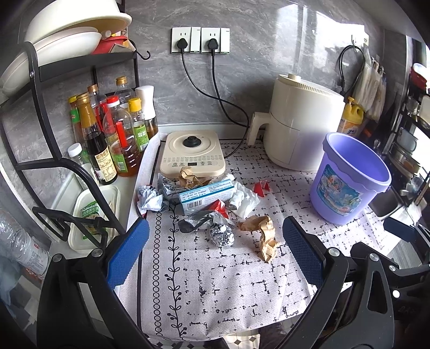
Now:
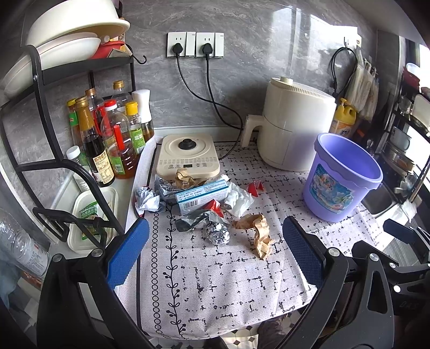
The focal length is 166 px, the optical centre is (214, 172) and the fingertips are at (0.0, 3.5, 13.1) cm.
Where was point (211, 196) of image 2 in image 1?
[216, 196]
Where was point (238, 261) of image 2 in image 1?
[242, 264]
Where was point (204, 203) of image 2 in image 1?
[208, 204]
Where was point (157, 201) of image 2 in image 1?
[160, 201]
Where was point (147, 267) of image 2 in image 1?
[149, 269]
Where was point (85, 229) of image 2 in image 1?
[84, 229]
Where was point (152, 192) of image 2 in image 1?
[155, 191]
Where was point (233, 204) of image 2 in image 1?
[239, 205]
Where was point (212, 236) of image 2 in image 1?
[216, 238]
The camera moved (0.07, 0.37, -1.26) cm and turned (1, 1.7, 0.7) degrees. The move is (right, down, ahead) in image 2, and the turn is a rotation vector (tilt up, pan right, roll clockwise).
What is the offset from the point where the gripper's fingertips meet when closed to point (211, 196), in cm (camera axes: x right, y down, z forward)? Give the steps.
In image 1: (216, 196)
Lens distortion: small
Without the rotation = (216, 196) rotated by (-1, -1.7, -0.7) degrees = (211, 199)
Shift in y = 199 - 196 = 3 px, too small to triangulate
Estimated depth ≈ 32.6 cm
Right of the camera ≈ -0.7 cm
Down from the camera ≈ 4.9 cm
From the fingertips = (right, down, depth) - fingertips = (-0.7, 4.9, 32.6) - (0.0, 3.5, 13.1) = (-0.7, 1.4, 19.5) cm
Would the fingertips close on that exact spot? no
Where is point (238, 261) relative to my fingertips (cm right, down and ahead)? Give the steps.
In image 1: (242, 264)
Lens distortion: too large to triangulate
Estimated depth ≈ 27.0 cm
Right of the camera ≈ 4.3 cm
Down from the camera ≈ 16.4 cm
From the fingertips = (right, down, depth) - fingertips = (4.3, 16.4, 27.0) - (0.0, 3.5, 13.1) = (4.3, 12.9, 13.9) cm
Would the fingertips close on that exact spot? no
